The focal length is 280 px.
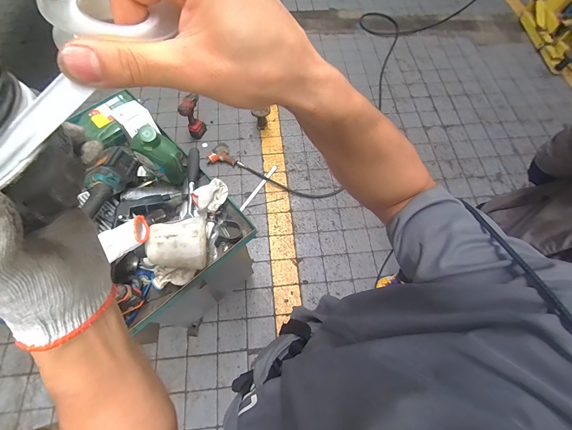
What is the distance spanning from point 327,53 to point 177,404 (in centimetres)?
283.5

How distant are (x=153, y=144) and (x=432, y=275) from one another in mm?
596

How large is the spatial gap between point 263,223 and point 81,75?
1606 millimetres

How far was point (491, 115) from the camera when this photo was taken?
7.129ft

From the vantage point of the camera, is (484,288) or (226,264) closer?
(484,288)

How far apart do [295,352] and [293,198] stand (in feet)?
4.494

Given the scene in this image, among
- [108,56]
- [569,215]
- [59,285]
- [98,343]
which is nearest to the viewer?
[108,56]

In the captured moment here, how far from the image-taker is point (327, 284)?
1.596 m

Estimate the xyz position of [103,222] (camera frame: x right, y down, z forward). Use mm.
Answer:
(-447, 19, 678)

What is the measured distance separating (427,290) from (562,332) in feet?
0.348

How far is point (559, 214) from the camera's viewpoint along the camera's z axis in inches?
22.94

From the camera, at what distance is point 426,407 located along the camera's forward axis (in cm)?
20.6

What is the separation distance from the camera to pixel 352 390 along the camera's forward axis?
0.884 ft

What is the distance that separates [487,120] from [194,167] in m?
2.357

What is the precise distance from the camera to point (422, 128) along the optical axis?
211.2cm

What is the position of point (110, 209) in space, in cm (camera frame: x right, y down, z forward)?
(-44.9, -1.5, 70.5)

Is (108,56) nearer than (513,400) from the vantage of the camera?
Yes

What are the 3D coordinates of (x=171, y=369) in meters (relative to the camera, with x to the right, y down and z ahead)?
(-0.581, 0.784, 1.403)

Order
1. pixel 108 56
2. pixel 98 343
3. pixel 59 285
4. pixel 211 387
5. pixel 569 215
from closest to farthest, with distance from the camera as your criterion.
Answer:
pixel 108 56 → pixel 59 285 → pixel 98 343 → pixel 569 215 → pixel 211 387

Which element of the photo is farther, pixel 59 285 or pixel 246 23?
pixel 59 285

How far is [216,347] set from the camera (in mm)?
1449

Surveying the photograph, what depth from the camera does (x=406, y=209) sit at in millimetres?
317

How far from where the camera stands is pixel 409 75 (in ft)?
7.933
